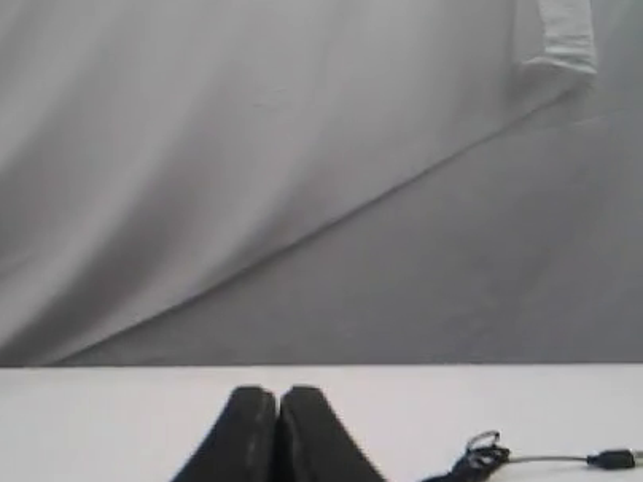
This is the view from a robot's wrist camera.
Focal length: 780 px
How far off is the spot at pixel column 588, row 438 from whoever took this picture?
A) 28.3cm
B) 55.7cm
B
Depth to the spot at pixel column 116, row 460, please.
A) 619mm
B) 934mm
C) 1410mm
A
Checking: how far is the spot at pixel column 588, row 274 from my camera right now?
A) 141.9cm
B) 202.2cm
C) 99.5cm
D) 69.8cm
C
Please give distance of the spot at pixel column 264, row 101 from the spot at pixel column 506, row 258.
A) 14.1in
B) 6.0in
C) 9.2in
A
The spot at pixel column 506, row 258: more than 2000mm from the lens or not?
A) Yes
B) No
B
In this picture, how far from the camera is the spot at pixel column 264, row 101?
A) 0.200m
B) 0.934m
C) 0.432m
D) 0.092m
B
